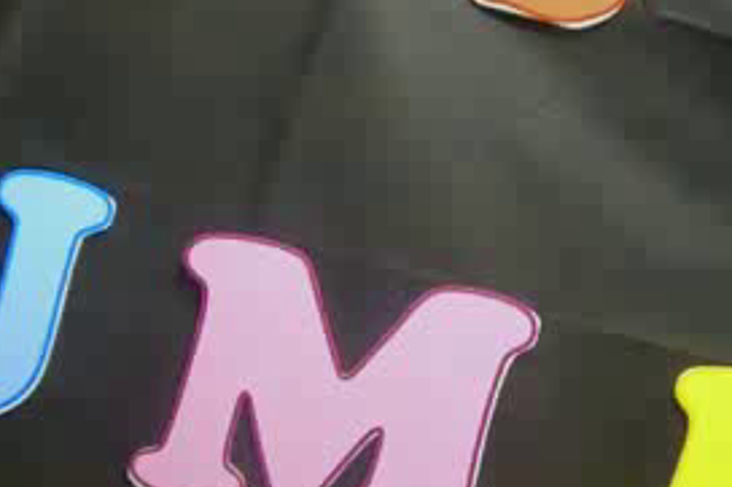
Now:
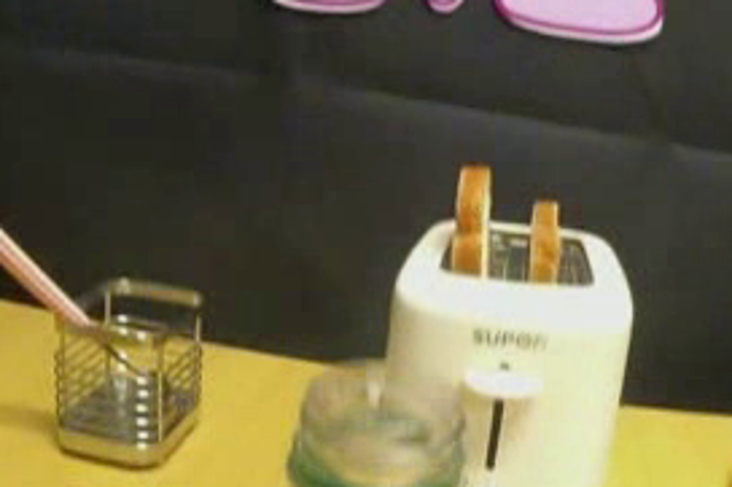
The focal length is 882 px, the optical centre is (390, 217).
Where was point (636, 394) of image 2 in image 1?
out of view
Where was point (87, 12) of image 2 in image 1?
out of view
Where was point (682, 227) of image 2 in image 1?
out of view
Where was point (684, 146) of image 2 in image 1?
out of view
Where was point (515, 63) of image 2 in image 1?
out of view
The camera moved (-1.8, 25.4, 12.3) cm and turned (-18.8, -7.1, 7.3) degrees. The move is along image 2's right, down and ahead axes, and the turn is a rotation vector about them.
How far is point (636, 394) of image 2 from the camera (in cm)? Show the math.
Match in image 1: out of view, so can't triangulate
Depth ≈ 78.1 cm
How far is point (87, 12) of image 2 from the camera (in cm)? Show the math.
Match in image 1: out of view, so can't triangulate
Depth ≈ 76.5 cm
